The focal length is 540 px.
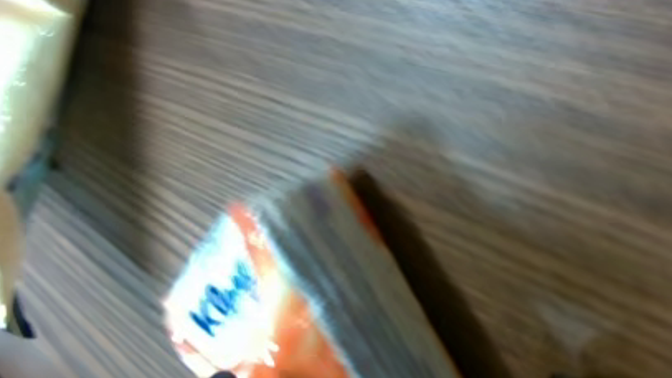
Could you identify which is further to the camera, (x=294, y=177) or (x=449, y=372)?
(x=294, y=177)

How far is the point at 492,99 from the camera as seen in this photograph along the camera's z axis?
0.294 ft

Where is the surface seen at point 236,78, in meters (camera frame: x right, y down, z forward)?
(-0.023, -0.026, 0.132)

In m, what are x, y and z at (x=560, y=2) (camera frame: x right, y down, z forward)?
(0.034, -0.028, 0.078)

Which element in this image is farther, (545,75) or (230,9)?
(230,9)

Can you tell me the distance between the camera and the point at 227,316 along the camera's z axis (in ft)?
0.367

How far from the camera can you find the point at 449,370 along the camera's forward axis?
0.323ft

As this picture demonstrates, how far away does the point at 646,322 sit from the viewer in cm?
8.2

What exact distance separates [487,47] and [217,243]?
6.4 cm

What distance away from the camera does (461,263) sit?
10.3 centimetres

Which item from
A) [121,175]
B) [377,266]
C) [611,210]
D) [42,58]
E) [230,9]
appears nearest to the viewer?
[611,210]

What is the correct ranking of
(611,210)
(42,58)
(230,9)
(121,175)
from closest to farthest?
1. (611,210)
2. (230,9)
3. (42,58)
4. (121,175)

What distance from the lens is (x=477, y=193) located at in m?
0.096

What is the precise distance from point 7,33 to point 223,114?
2.29 inches

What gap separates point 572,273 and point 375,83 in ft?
0.167

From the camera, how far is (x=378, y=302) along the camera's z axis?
0.099 metres

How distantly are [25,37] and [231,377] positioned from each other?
0.107 m

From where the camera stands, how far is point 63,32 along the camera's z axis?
148 mm

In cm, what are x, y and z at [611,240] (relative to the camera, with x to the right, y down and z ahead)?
(4.5, 0.8, 8.2)

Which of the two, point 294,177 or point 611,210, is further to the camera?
point 294,177

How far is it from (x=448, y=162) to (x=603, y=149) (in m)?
0.028

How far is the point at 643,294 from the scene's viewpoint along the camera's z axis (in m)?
0.081

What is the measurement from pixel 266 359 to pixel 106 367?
175 millimetres
